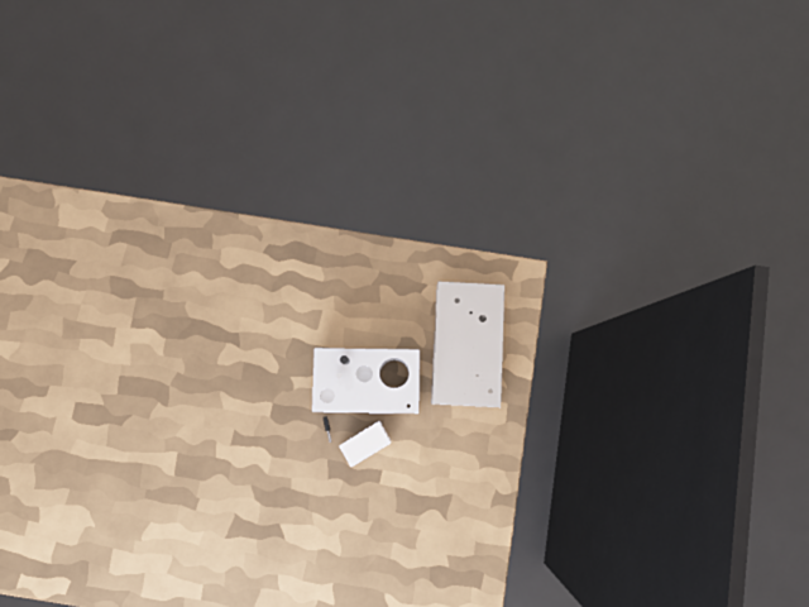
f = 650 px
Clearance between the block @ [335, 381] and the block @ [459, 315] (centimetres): 2.1
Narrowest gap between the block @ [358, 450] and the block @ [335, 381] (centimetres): 1.4
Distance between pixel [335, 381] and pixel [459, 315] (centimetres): 20.7
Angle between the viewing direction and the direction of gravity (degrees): 8
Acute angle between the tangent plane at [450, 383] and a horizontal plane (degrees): 0
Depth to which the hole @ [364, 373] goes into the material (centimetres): 0.9
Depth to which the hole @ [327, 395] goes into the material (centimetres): 0.5
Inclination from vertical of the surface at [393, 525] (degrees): 90
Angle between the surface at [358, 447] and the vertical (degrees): 90
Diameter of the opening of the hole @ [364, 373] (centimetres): 2.5
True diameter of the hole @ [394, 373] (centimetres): 4.4
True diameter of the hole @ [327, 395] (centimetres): 2.1
